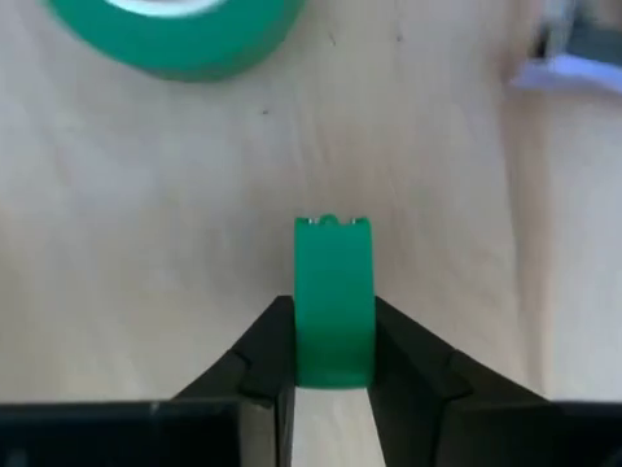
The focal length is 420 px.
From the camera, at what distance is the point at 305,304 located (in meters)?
0.084

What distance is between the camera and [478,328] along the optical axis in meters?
0.121

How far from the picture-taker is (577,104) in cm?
10.8

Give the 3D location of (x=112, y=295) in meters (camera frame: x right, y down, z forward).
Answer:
(-0.056, 0.017, 0.115)

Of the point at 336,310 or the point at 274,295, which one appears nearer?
the point at 336,310

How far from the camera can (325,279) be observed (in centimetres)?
8.5

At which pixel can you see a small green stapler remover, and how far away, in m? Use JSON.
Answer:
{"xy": [331, 280], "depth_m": 0.085}

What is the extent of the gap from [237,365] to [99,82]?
80mm

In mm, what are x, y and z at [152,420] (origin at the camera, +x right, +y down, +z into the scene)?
(-13, 16, 34)

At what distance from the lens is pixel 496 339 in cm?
12.2

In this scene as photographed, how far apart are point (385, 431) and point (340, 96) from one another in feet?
0.252

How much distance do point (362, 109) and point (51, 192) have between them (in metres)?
0.084

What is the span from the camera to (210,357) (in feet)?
0.393

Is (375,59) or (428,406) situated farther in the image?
(375,59)

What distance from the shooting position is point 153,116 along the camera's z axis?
10.4 centimetres

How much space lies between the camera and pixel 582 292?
11.9cm

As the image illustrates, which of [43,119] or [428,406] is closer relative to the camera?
[428,406]
